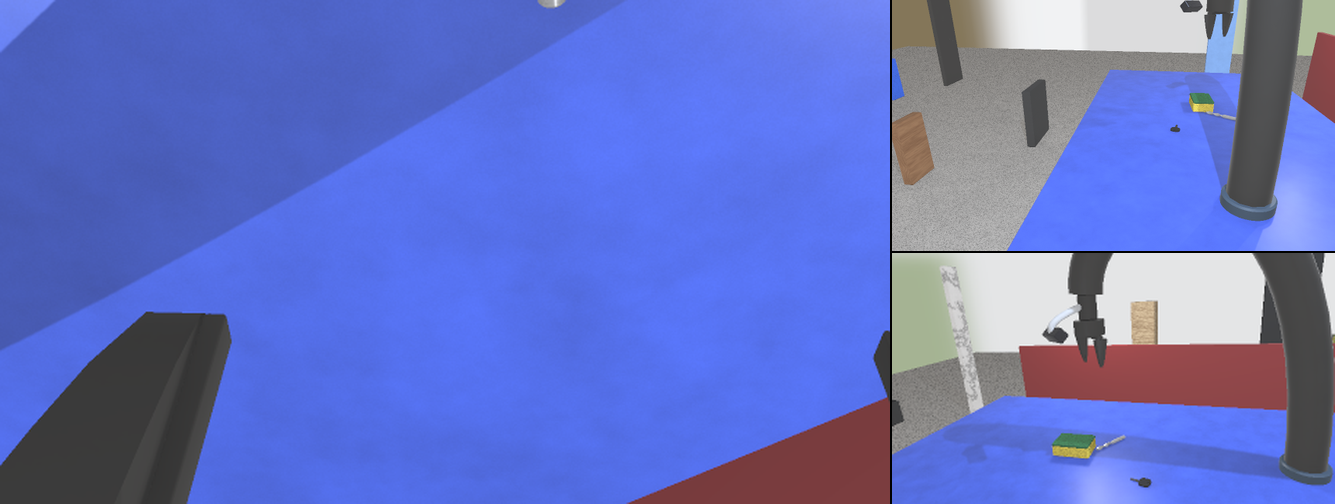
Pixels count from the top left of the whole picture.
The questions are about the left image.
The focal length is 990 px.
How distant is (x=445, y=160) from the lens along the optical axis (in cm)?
36.5

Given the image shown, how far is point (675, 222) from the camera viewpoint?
1.252ft

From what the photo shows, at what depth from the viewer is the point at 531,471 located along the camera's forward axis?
50.2cm

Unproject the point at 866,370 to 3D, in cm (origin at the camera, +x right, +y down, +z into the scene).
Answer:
(18.8, 5.3, 43.9)

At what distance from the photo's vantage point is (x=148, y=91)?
34.9 cm

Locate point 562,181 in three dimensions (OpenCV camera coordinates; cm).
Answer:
(4.4, -2.7, 37.0)

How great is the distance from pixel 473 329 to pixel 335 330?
60 mm

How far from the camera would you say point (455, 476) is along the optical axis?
50.8 cm

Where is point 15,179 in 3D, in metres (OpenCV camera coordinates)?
(-0.163, -0.027, 0.380)

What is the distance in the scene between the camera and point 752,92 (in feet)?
1.110

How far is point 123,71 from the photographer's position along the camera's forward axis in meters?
0.343

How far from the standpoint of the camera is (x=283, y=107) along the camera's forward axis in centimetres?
35.1

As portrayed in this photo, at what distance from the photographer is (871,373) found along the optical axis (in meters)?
0.440
